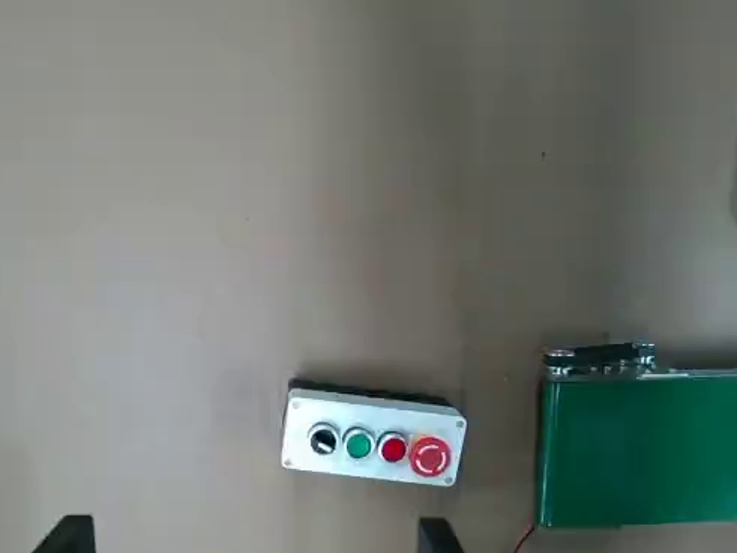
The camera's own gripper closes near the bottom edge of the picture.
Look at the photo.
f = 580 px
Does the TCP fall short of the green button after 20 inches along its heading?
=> No
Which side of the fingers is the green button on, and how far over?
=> 2.6 inches to the right
